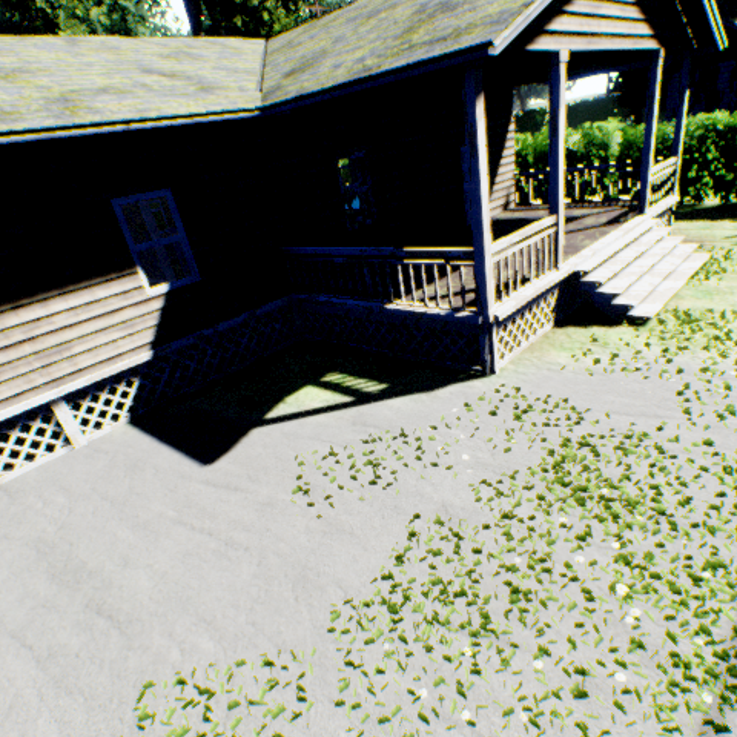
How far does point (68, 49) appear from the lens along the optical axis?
10883 millimetres

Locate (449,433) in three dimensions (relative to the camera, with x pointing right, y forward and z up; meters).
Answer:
(1.15, 6.81, -0.94)

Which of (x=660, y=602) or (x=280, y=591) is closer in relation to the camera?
(x=660, y=602)

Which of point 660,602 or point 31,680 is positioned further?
point 31,680

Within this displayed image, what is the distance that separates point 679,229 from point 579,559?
46.4ft

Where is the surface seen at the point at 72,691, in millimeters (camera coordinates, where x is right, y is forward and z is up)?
(-2550, 4148, -2809)

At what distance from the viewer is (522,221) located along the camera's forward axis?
14.7 m

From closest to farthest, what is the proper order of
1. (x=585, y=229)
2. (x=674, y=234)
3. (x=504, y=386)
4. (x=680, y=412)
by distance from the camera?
(x=680, y=412) < (x=504, y=386) < (x=585, y=229) < (x=674, y=234)

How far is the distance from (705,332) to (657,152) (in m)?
11.7

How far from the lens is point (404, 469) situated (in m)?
6.23

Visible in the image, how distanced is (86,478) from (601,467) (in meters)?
7.22

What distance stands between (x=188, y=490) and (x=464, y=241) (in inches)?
390

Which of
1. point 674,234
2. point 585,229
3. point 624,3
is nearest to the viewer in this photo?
point 624,3

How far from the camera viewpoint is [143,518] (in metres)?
6.28

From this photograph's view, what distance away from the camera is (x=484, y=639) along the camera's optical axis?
386 centimetres

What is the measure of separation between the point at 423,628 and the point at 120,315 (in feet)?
23.7

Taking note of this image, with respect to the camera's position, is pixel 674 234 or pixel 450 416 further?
pixel 674 234

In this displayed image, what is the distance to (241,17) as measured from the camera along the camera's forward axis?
3946cm

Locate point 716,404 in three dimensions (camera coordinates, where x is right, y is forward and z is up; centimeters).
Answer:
(463, 629, -50)

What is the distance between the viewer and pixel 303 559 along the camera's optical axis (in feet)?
16.7

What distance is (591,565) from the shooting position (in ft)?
14.2

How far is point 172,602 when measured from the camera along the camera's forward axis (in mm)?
4872

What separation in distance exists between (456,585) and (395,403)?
12.5ft
